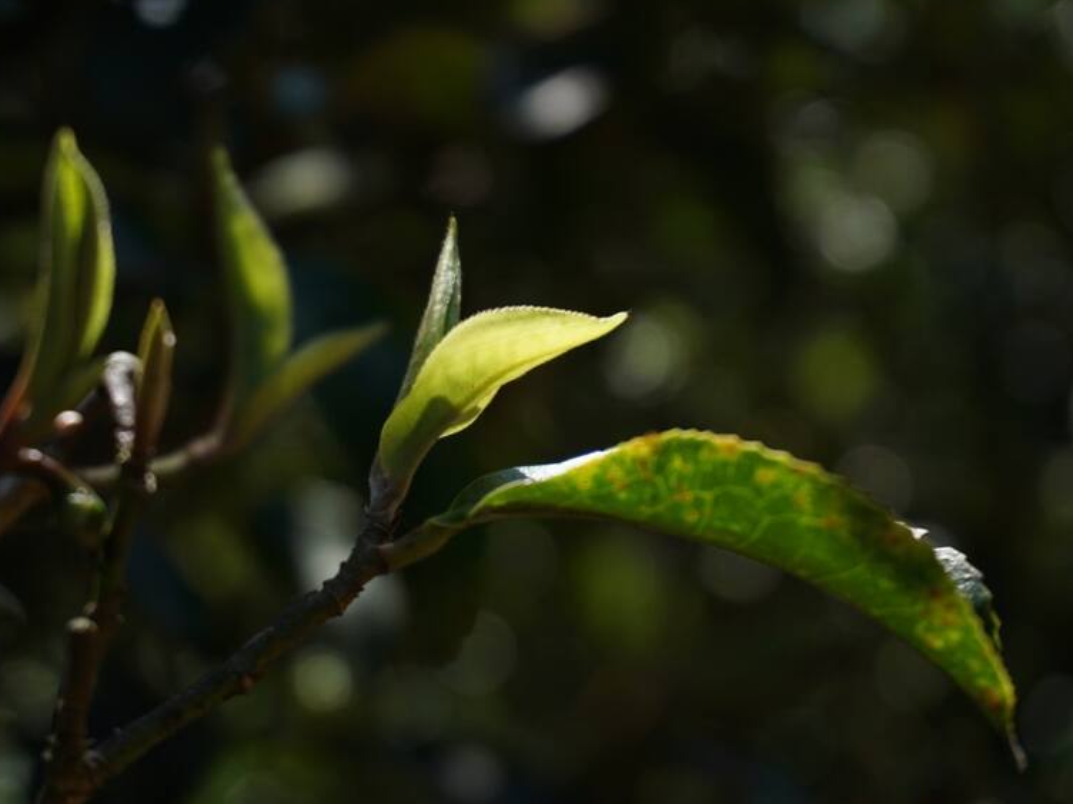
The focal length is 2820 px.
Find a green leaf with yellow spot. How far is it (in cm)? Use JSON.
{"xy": [765, 533], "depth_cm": 27.6}
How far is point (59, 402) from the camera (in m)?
0.33
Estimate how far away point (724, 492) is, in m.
0.28
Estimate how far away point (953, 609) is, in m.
0.27
